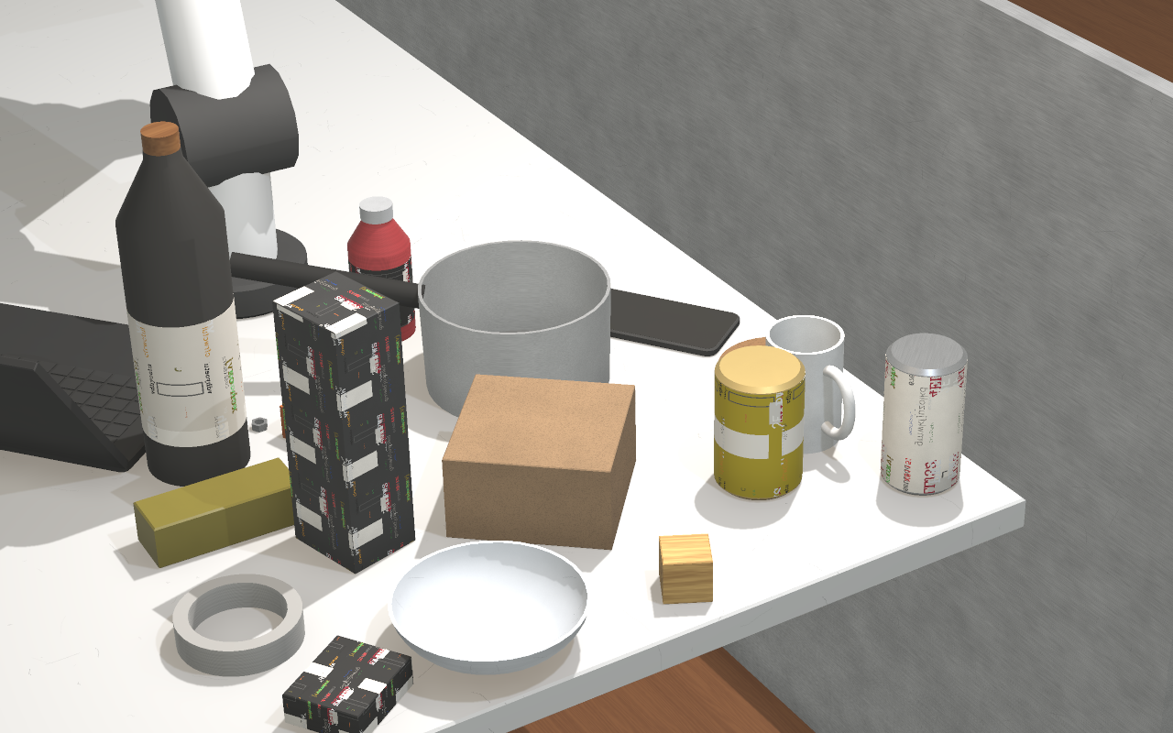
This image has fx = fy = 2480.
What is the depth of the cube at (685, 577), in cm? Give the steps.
Physical size ≈ 5.2 cm
Opposite edges: (684, 535), (687, 602)
Size in the image = √((687 − 684)² + (602 − 535)²) = 67 px
Distance = focal length × physical size ÷ size in the image = 2480 × 5.2 ÷ 67 = 192.5 cm
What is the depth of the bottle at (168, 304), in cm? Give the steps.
Physical size ≈ 8.6 cm
Opposite edges: (126, 310), (232, 295)
Size in the image = √((232 − 126)² + (310 − 295)²) = 107 px
Distance = focal length × physical size ÷ size in the image = 2480 × 8.6 ÷ 107 = 199.3 cm
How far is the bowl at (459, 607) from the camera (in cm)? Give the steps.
Physical size ≈ 15.2 cm
Opposite edges: (388, 607), (588, 607)
Size in the image = 588 − 388 = 200 px
Distance = focal length × physical size ÷ size in the image = 2480 × 15.2 ÷ 200 = 188.5 cm
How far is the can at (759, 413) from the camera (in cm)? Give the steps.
Physical size ≈ 12.7 cm
Opposite edges: (759, 345), (759, 499)
Size in the image = 499 − 345 = 154 px
Distance = focal length × physical size ÷ size in the image = 2480 × 12.7 ÷ 154 = 204.5 cm
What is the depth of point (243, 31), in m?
2.27
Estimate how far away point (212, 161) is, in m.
2.25
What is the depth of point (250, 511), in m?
2.01
